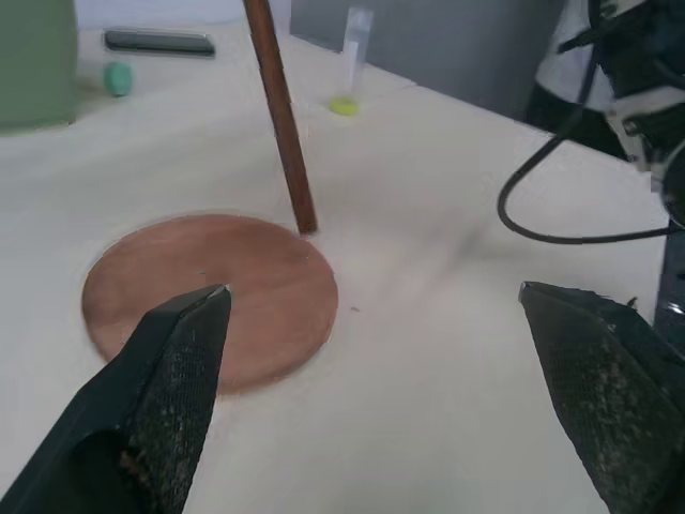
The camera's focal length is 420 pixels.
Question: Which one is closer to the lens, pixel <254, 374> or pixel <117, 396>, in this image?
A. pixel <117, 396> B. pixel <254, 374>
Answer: A.

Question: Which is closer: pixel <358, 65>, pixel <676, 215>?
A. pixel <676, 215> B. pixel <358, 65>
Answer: A.

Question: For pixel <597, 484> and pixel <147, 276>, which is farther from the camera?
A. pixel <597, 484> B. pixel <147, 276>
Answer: B.

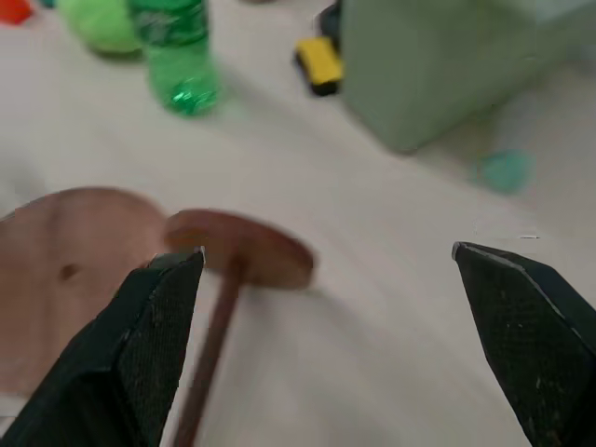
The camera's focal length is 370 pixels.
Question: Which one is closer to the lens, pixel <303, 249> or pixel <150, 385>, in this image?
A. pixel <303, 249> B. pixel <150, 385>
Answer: B.

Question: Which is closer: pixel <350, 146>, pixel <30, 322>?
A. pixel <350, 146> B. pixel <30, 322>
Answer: B.

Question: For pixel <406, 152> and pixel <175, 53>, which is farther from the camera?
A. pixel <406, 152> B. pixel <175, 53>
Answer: A.

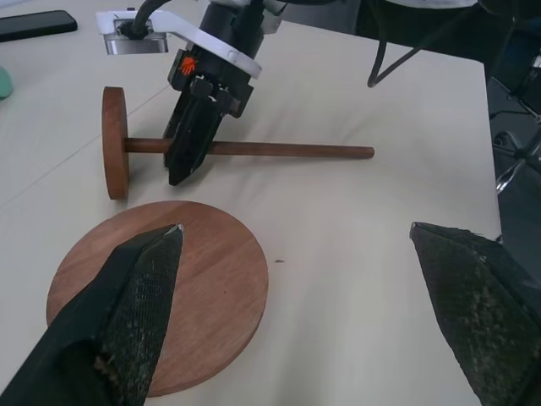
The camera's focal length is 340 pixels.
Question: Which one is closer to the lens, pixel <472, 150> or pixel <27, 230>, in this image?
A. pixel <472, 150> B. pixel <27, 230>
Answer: B.

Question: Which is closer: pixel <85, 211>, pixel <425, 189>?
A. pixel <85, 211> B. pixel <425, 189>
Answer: A.

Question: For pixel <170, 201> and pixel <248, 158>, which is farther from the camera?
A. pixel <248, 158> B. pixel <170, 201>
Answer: A.

